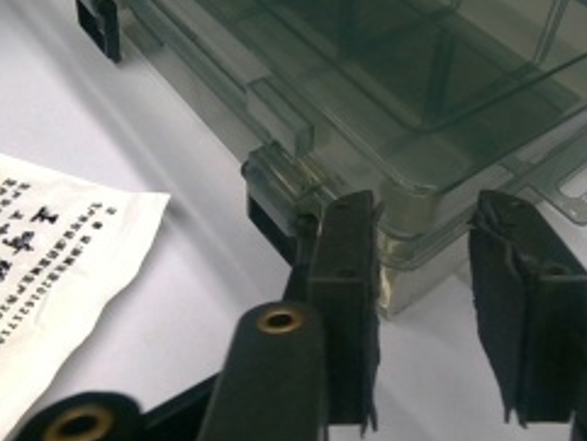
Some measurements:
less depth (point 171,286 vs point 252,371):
point 252,371
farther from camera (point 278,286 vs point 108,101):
point 108,101
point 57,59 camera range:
21.8 centimetres
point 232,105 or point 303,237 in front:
point 303,237
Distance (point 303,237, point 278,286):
3.8 centimetres
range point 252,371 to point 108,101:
16.5 centimetres
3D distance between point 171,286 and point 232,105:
5.4 centimetres
